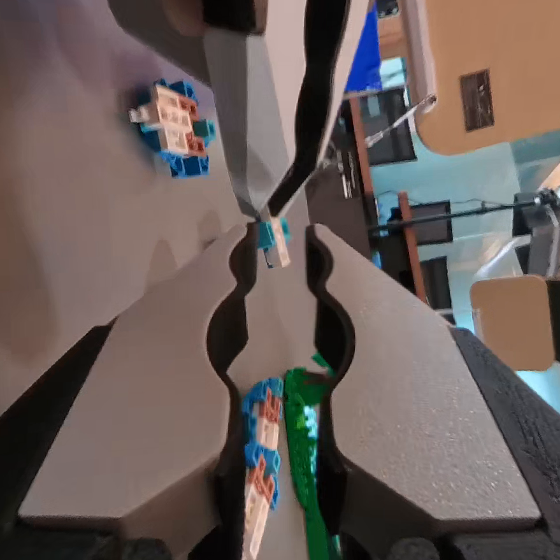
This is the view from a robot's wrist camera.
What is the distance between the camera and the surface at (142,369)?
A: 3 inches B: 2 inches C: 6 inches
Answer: A: 3 inches
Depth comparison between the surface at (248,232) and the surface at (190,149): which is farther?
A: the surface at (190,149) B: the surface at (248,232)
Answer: A: the surface at (190,149)
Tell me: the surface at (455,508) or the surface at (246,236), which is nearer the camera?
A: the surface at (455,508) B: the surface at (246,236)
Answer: A: the surface at (455,508)
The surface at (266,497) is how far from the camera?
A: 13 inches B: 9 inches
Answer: B: 9 inches
